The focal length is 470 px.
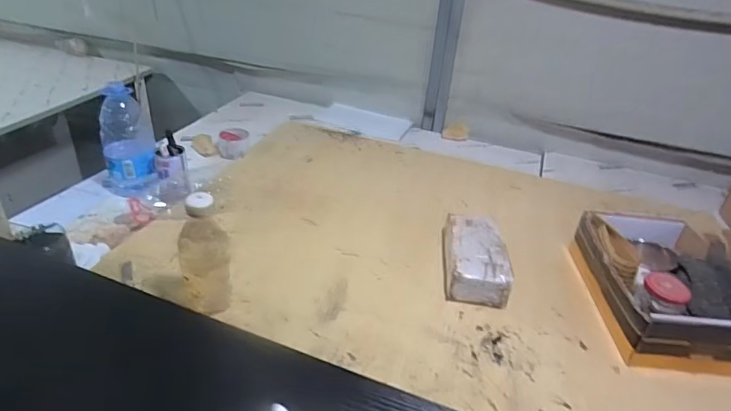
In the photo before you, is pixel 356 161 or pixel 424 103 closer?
pixel 356 161

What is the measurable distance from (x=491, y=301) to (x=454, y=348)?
129mm

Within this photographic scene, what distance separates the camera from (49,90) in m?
1.56

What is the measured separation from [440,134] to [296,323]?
990 millimetres

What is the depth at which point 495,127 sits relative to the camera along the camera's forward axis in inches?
60.55

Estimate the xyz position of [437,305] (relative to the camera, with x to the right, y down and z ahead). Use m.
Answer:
(0.128, 0.178, 0.838)

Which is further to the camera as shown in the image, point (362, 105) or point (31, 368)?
point (362, 105)

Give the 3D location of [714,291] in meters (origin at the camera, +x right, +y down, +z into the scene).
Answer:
(0.638, 0.157, 0.865)

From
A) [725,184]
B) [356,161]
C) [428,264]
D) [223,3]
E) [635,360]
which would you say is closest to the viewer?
[635,360]

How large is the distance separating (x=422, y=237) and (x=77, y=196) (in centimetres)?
78.3

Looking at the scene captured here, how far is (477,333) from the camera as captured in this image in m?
0.79

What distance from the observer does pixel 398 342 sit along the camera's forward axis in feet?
2.48

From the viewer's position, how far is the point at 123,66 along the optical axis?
1783 millimetres

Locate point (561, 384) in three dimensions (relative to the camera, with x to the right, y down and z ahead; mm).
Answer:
(300, 273, 721)

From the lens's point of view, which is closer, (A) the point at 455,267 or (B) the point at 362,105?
(A) the point at 455,267

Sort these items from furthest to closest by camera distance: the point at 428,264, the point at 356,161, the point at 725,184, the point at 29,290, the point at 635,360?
the point at 725,184 → the point at 356,161 → the point at 428,264 → the point at 635,360 → the point at 29,290

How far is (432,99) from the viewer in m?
1.55

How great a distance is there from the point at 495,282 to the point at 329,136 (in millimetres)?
778

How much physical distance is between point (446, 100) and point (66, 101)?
4.093 ft

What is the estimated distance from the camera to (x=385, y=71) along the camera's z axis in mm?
1644

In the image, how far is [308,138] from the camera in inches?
55.23

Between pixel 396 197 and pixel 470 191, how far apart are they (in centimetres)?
19.8

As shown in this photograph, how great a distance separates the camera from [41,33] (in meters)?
2.00
